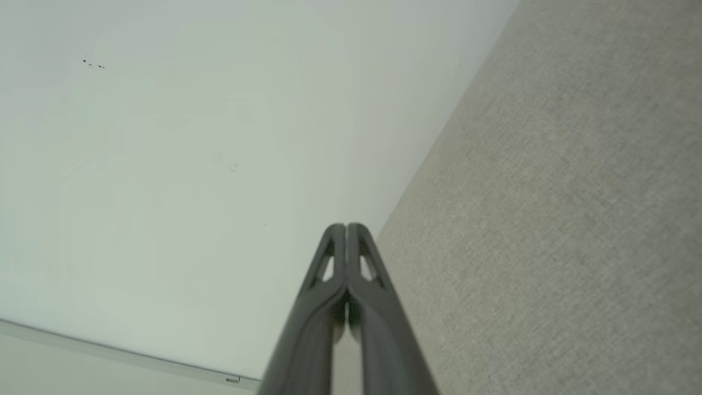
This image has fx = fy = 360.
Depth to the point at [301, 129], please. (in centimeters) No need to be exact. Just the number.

61

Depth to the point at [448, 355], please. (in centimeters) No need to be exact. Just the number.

25

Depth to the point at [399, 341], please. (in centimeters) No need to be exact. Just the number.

7

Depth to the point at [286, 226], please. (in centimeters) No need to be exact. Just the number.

71

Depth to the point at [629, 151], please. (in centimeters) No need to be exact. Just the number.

18

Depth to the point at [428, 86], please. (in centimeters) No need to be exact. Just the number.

58

